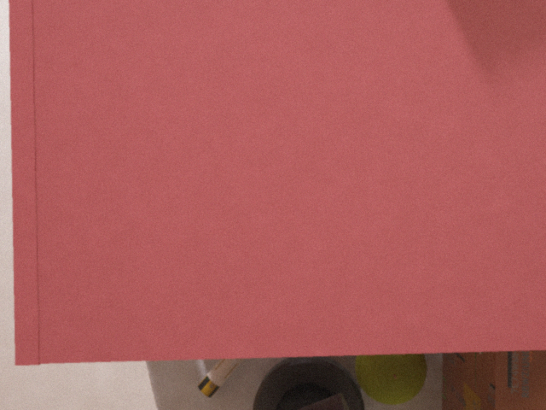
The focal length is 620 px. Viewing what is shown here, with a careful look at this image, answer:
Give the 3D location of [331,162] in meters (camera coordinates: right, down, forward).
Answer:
(0.030, -0.022, 0.314)

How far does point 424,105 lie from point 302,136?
0.064 meters

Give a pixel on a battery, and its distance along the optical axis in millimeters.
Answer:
[218,376], 713 millimeters

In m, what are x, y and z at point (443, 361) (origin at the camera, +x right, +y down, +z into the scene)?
(0.197, 0.181, 0.708)

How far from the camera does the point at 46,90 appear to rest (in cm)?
32.7

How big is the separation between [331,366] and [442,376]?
13.4 centimetres

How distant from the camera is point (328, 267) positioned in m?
0.312

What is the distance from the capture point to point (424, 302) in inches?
12.11

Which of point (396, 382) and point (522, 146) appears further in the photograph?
point (396, 382)

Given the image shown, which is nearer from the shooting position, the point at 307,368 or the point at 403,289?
the point at 403,289

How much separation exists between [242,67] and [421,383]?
461 mm

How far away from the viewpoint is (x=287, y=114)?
12.47 inches

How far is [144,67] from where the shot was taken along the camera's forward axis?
12.75 inches

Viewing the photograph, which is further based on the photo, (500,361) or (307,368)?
(307,368)

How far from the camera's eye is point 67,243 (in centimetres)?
32.3

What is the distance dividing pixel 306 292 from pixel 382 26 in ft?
0.463

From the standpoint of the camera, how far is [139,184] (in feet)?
1.055

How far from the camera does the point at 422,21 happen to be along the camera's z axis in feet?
1.028
